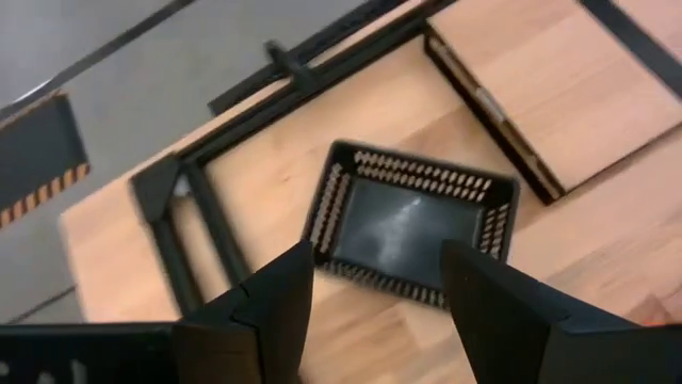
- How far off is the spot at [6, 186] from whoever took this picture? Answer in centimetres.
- 153.9 centimetres
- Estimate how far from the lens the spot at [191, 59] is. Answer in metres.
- 1.526 metres
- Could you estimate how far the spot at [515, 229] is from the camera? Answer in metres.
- 0.306 metres
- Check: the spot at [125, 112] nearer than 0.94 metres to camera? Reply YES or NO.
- NO
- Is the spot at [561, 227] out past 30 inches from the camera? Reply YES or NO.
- NO
